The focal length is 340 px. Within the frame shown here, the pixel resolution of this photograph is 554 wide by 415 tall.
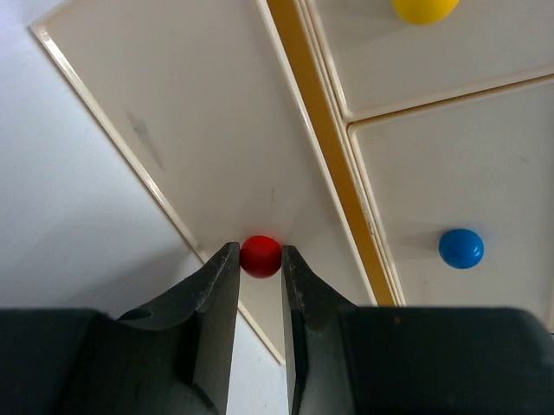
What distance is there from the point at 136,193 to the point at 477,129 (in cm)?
13.7

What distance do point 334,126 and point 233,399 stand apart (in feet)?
0.483

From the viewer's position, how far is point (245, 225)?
15.8 cm

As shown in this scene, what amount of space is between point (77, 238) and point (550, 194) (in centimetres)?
18.5

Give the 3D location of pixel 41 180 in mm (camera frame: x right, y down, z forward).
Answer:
(-73, -10, 105)

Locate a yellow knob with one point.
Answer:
(424, 7)

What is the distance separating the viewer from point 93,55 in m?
0.117

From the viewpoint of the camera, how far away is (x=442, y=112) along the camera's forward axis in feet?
0.416

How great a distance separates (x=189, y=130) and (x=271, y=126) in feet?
0.106

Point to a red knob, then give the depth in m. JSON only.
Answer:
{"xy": [260, 257], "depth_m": 0.150}

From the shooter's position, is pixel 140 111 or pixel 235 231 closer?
pixel 140 111

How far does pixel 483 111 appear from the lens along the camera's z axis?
12.3 centimetres

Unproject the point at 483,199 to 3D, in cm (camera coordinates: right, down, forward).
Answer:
(9.2, -0.6, 14.7)

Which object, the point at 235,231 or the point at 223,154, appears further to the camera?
the point at 235,231

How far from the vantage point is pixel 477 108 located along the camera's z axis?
0.403 ft

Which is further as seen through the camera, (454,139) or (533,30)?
(454,139)

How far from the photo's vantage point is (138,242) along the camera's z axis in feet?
0.445

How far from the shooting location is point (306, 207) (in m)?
0.152

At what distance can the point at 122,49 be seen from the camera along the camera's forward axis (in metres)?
0.116

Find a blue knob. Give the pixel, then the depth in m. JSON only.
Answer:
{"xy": [460, 248], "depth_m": 0.156}
